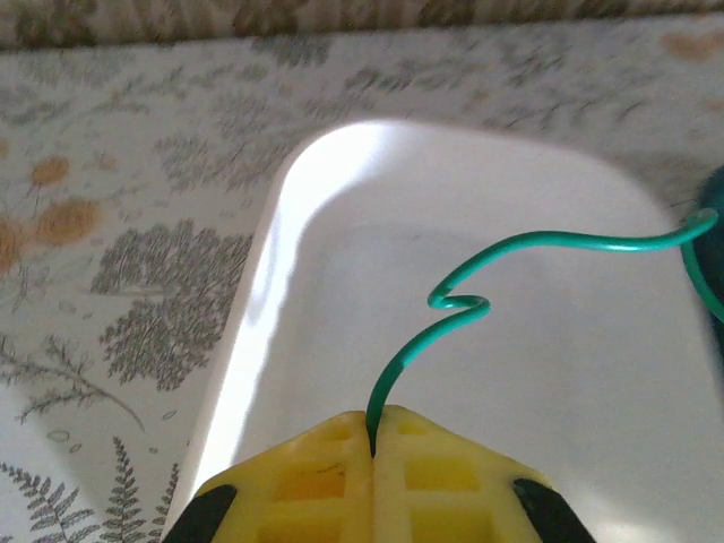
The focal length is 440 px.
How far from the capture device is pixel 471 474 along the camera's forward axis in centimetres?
6.7

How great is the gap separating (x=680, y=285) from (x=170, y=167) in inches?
10.04

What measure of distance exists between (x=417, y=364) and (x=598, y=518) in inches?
3.71

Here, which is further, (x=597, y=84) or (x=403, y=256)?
(x=597, y=84)

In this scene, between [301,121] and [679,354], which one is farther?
[301,121]

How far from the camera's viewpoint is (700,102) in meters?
0.319

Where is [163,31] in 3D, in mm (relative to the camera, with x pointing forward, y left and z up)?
(310, 144, 172)

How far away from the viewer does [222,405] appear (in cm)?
13.2

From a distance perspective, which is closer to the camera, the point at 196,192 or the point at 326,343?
the point at 326,343

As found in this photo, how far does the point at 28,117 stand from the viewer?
0.261m

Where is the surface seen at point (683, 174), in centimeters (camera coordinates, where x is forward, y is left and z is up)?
(28.2, -20.6, 6.3)

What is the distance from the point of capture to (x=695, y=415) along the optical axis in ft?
0.482

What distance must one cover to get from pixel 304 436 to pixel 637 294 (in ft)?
0.537

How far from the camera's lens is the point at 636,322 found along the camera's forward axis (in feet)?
0.593

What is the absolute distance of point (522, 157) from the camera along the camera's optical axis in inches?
7.80

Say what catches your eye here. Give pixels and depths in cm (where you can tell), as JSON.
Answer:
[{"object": "white tray", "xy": [255, 307], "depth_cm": 15.1}, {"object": "single green cable", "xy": [453, 302]}]

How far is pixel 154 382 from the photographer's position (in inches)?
7.61

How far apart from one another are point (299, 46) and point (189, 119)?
99mm
